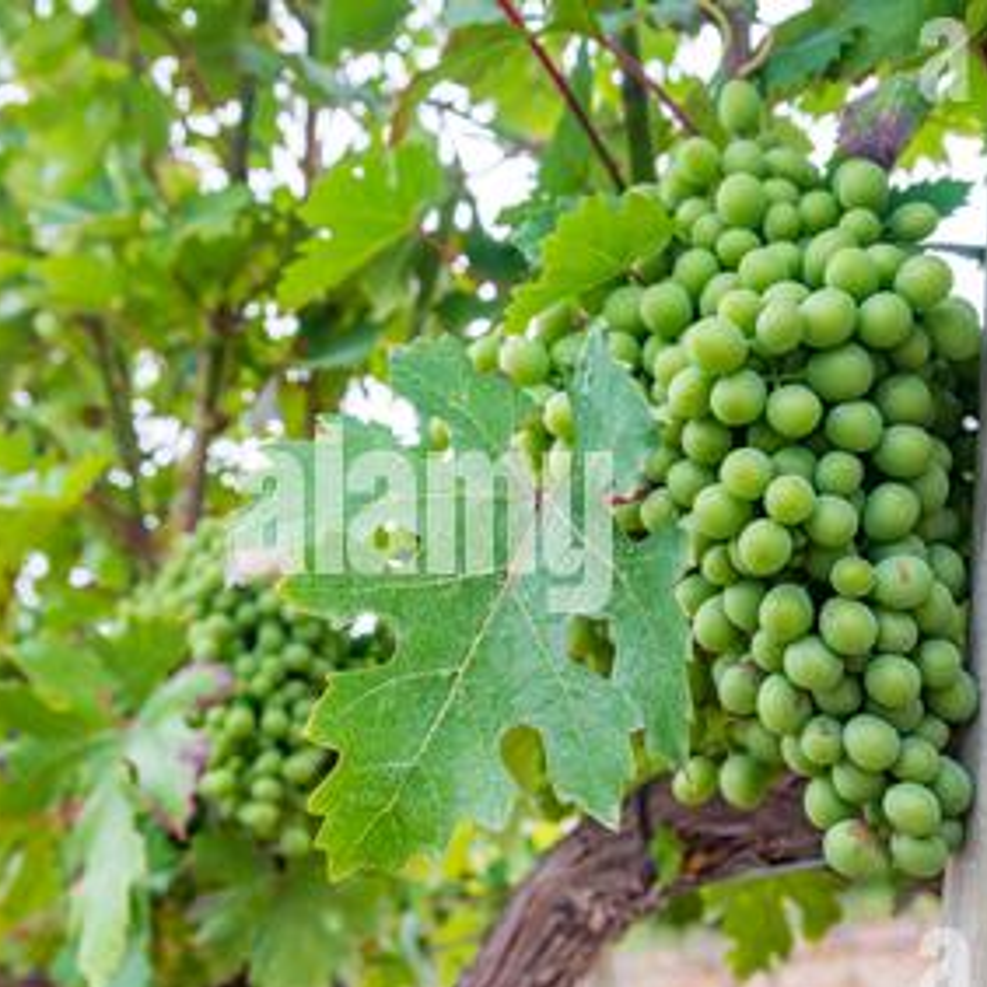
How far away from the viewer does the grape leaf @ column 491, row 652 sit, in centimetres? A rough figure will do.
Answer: 49 cm
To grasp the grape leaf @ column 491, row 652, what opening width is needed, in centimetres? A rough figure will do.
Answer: 12 cm
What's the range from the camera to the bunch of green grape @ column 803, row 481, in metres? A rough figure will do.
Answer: 0.48 m
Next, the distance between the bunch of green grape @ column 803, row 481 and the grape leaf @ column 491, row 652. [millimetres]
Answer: 77 mm
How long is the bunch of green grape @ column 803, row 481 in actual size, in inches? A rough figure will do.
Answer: 7 in
